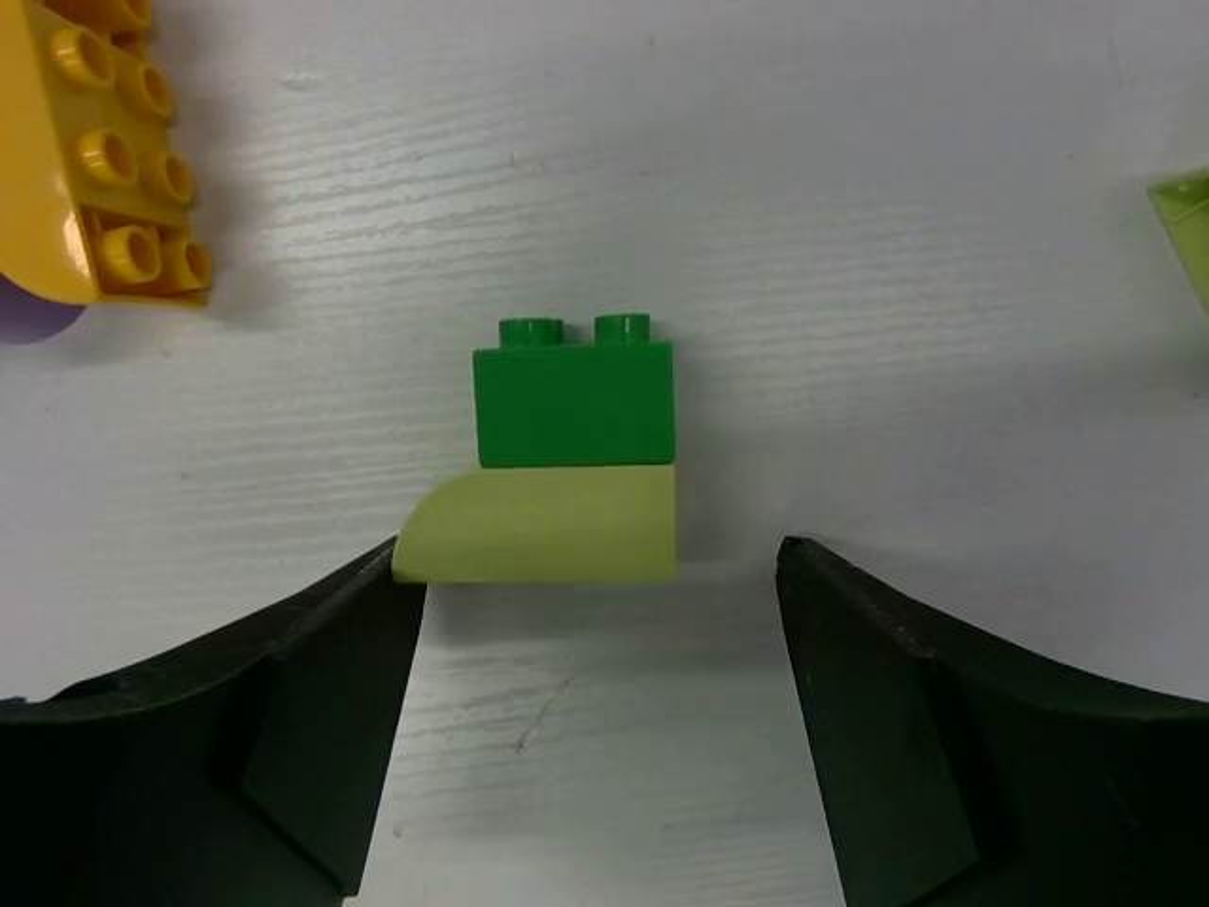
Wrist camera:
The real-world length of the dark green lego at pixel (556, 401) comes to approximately 31mm.
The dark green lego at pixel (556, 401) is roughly 19mm across.
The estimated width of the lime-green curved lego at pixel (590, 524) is 19mm.
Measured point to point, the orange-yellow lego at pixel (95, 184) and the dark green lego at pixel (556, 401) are 84mm apart.
